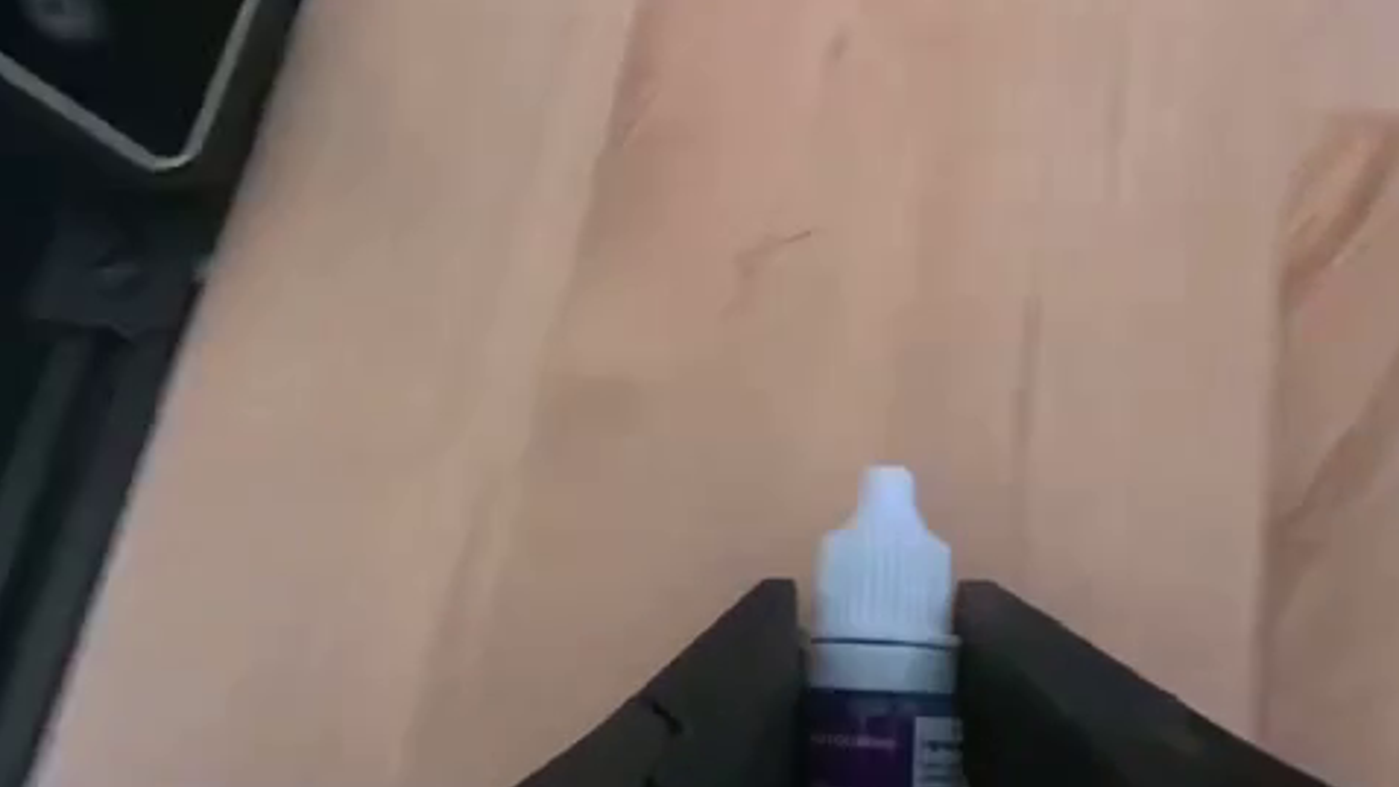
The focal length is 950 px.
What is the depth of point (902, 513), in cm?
10.3
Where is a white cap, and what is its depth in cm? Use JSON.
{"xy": [885, 566], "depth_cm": 9.8}
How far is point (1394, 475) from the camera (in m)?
0.110
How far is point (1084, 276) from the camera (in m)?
0.121
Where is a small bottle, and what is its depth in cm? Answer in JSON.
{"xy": [879, 756], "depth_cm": 9.0}
